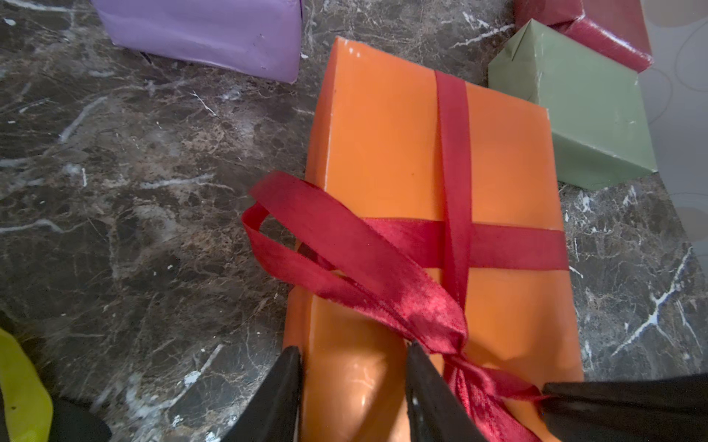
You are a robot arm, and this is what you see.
Would you say the lilac box located at column 242, row 35 or the orange box located at column 374, row 161 is closer to the gripper's fingertips?
(A) the orange box
(B) the lilac box
(A)
To bring the orange box located at column 374, row 161 over to the olive green box located at column 544, row 68, does the robot need to move it down or up in the image?
(A) down
(B) up
(B)
For horizontal alignment with the stationary gripper, must the red ribbon located at column 382, row 252 be moved to the left?
(A) Yes
(B) No
(A)
On screen, must the red ribbon located at column 382, row 252 move down or up to reach the lilac box located at column 242, row 35?
(A) up
(B) down
(A)
